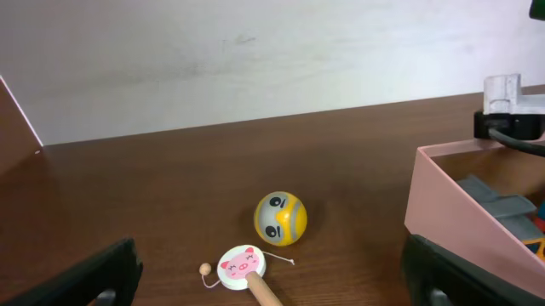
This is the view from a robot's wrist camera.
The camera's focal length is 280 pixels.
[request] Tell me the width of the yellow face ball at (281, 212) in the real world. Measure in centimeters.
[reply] It's about 5.5 cm across.
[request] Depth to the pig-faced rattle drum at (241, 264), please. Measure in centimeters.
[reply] Looks like 28.3 cm.
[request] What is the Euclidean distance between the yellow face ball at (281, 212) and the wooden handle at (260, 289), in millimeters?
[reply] Looks like 74 mm.
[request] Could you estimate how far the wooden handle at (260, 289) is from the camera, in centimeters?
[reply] It's roughly 25.5 cm from the lens.
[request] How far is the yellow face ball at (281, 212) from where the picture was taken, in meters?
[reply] Around 0.281 m.
